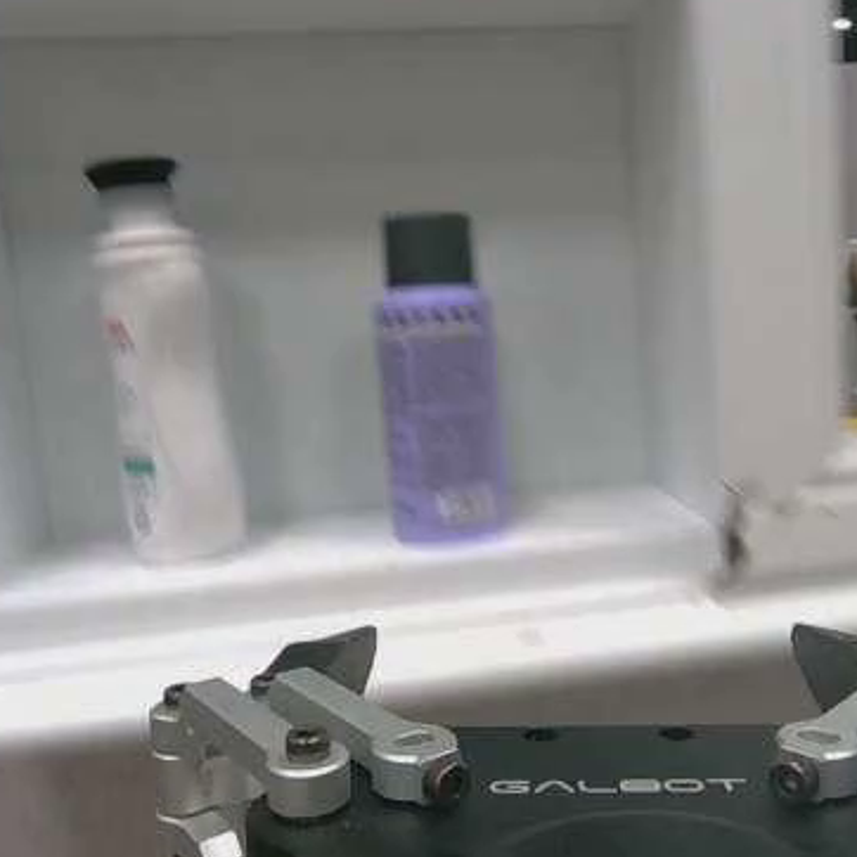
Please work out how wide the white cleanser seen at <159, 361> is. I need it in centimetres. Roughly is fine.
3
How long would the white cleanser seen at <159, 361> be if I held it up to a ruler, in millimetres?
140
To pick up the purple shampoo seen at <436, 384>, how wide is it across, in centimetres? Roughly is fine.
4
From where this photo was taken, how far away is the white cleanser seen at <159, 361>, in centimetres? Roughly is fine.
32
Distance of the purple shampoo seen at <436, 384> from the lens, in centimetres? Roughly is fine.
33
